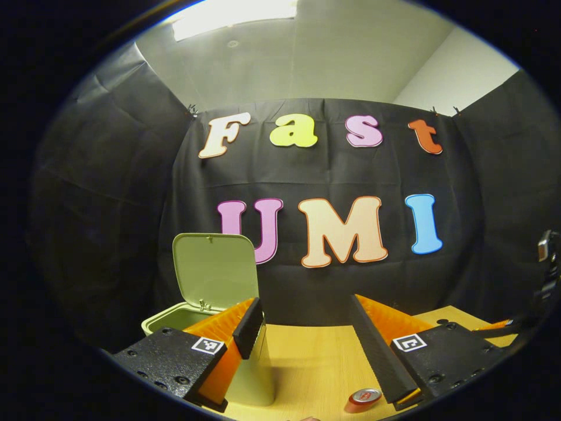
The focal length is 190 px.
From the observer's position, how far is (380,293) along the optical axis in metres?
0.606

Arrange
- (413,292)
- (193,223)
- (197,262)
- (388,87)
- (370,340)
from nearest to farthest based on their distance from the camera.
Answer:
(370,340) → (197,262) → (413,292) → (193,223) → (388,87)

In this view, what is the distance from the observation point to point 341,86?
1.680m

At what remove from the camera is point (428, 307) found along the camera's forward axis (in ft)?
1.690

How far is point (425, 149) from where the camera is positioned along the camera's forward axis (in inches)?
26.28

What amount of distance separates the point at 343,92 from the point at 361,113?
152.0 centimetres

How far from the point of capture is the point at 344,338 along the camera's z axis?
501 millimetres

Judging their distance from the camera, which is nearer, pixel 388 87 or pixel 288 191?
pixel 288 191

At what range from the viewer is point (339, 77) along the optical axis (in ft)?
5.012

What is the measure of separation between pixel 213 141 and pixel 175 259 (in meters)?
0.762

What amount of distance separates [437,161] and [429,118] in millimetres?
346

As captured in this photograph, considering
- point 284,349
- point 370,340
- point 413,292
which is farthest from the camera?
point 413,292

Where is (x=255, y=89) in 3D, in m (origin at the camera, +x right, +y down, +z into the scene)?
(-0.367, -1.672, 1.825)

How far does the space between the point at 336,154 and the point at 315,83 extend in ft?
5.690

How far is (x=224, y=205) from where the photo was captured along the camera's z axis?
0.795 metres

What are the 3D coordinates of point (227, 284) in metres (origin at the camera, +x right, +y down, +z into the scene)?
(-0.115, 0.171, 0.349)

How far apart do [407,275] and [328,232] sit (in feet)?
1.312

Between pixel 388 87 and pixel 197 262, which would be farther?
pixel 388 87

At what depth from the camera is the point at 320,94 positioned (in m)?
1.922

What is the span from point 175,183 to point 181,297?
664mm

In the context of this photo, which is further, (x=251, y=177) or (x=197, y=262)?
(x=251, y=177)

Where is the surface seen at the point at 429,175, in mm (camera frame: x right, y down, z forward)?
(669, -188, 640)

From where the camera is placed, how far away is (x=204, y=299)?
1.154 ft
